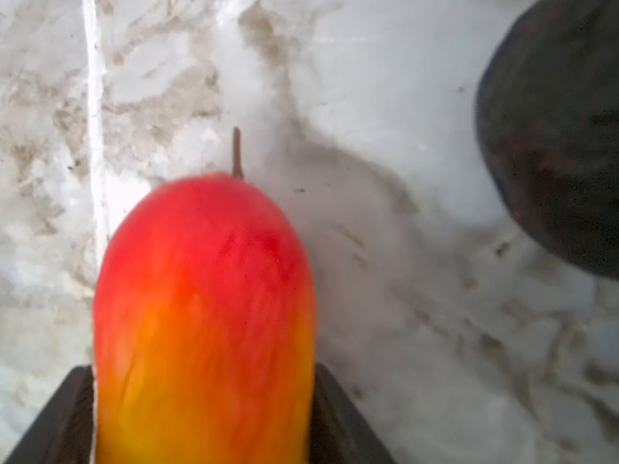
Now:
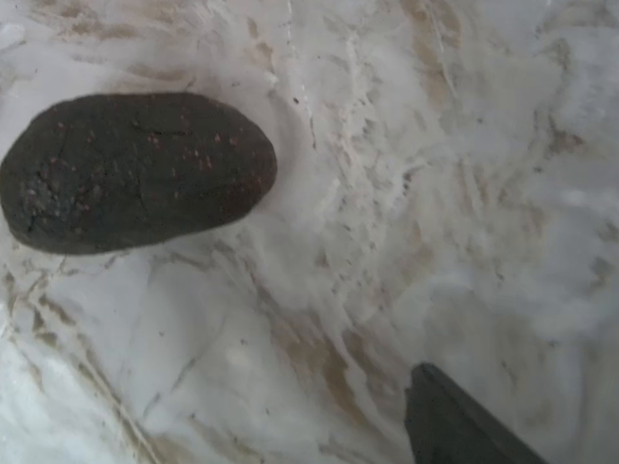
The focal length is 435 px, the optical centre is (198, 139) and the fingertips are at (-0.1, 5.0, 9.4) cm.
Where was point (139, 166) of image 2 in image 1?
out of view
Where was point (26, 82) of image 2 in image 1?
[335, 13]
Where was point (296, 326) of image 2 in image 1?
out of view
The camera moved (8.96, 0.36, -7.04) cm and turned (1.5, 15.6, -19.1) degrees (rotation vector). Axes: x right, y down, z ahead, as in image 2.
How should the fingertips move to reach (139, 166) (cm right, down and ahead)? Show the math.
In image 1: out of view, so can't triangulate
Depth ≈ 12.8 cm
Right of the camera = (x − centre x) × depth ÷ focal length = (139 − 198) × 12.8 ÷ 435 = -1.7 cm
Down from the camera = (y − centre y) × depth ÷ focal length = (166 − 139) × 12.8 ÷ 435 = 0.8 cm
Offset = (right, down, depth) − fingertips = (-1.7, 0.8, 12.8) − (-0.1, 5.0, 9.4) = (-1.6, -4.2, 3.4) cm
Between the fingers? no
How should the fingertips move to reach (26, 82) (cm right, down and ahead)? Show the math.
In image 1: (335, 13)
Lens distortion: small
With the camera's turn undone = (335, 13) rotated by (-1.5, -15.6, 19.1) degrees = (243, 61)
Parallax in x = 243 − 26 = 217 px
Pixels from centre = 243 − 198 = 45 px
Depth = (focal length × move right − pixels from centre × move ahead) ÷ parallax = (435 × 8.96 − 45 × (-7.04)) ÷ 217 = (3897.6 − (-316.8)) ÷ 217 = 4214.4 ÷ 217 = 19.4 cm
Right of the camera = (x − centre x) × depth ÷ focal length = (26 − 198) × 19.4 ÷ 435 = -7.7 cm
Down from the camera = (y − centre y) × depth ÷ focal length = (82 − 139) × 19.4 ÷ 435 = -2.5 cm
Offset = (right, down, depth) − fingertips = (-7.7, -2.5, 19.4) − (-0.1, 5.0, 9.4) = (-7.6, -7.5, 10.0) cm
Between the fingers? no
